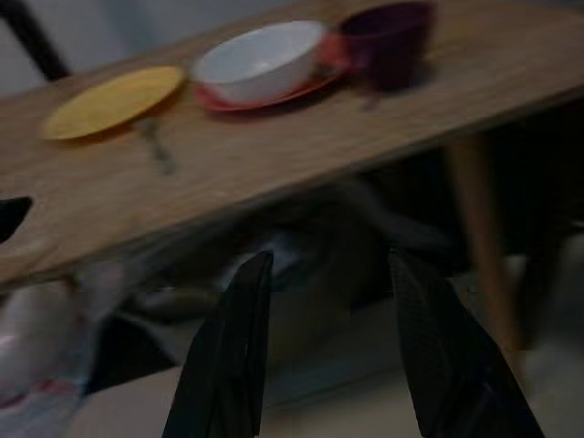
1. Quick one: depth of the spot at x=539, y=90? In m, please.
around 0.306 meters
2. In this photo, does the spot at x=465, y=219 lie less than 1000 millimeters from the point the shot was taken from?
yep
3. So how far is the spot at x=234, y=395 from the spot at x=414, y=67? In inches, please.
around 14.9 inches
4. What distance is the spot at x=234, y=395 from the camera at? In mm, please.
around 66 millimeters
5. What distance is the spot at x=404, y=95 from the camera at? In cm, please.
around 36.4 centimeters
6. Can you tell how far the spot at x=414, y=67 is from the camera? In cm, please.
around 37.0 centimeters
